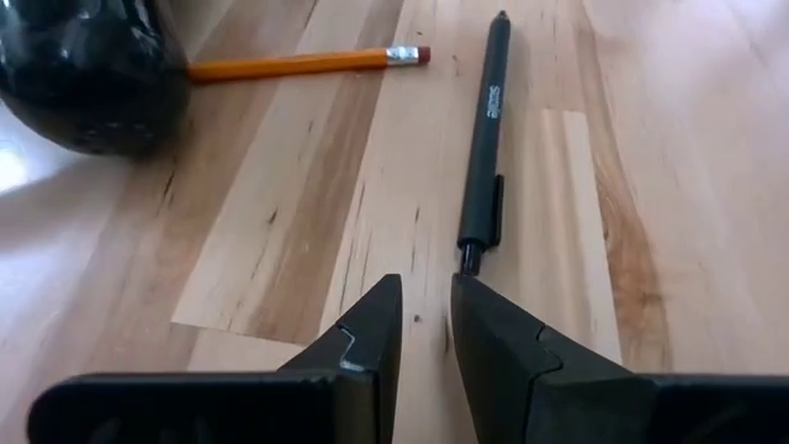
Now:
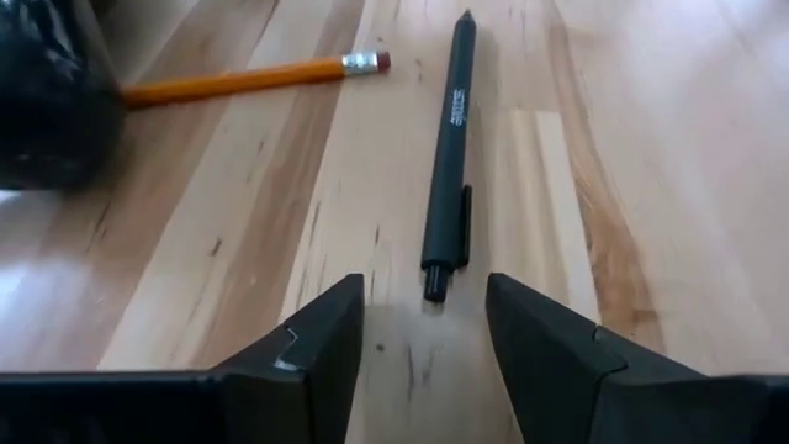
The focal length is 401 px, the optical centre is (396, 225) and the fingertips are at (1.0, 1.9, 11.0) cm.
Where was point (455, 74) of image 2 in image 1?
[490, 71]
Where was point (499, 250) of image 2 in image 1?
[527, 235]
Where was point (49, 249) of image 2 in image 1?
[124, 209]
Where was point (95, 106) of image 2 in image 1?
[170, 82]
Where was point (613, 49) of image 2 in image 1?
[637, 56]
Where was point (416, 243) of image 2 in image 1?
[453, 222]
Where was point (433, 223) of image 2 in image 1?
[469, 206]
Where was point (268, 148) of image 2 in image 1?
[316, 130]
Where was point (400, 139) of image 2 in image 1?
[438, 129]
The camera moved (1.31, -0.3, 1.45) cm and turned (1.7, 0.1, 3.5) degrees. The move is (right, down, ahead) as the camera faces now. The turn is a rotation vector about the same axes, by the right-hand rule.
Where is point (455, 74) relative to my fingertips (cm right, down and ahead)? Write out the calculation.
Same point in image 1: (490, 71)
Lens distortion: small
Corrected for the turn = (490, 71) rotated by (-1.7, -0.1, -3.5) degrees = (479, 79)
Parallax in x = 479 - 455 = 24 px
Pixels from centre = 479 - 396 = 83 px
Depth = (focal length * move right - pixels from centre * move ahead) / parallax = (401 * 1.31 - 83 * 1.45) / 24 = (525.31 - 120.35) / 24 = 404.96 / 24 = 16.9 cm
Right of the camera = (x - centre x) * depth / focal length = (455 - 396) * 16.9 / 401 = 2.5 cm
Down from the camera = (y - centre y) * depth / focal length = (74 - 225) * 16.9 / 401 = -6.4 cm
From the fingertips = (right, down, depth) - fingertips = (2.5, -6.4, 16.9) - (1.0, 1.9, 11.0) = (1.5, -8.3, 5.9) cm
Between the fingers? no
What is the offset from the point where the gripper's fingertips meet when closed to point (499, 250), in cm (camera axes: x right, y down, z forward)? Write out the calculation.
Same point in image 1: (527, 235)
Lens distortion: small
Corrected for the turn = (527, 235) rotated by (-1.7, -0.1, -3.5) degrees = (527, 239)
Parallax in x = 527 - 499 = 28 px
Pixels from centre = 527 - 396 = 131 px
Depth = (focal length * move right - pixels from centre * move ahead) / parallax = (401 * 1.31 - 131 * 1.45) / 28 = (525.31 - 189.95) / 28 = 335.36 / 28 = 12.0 cm
Right of the camera = (x - centre x) * depth / focal length = (499 - 396) * 12.0 / 401 = 3.1 cm
Down from the camera = (y - centre y) * depth / focal length = (250 - 225) * 12.0 / 401 = 0.7 cm
From the fingertips = (right, down, depth) - fingertips = (3.1, 0.7, 12.0) - (1.0, 1.9, 11.0) = (2.1, -1.2, 1.0) cm
Between the fingers? maybe
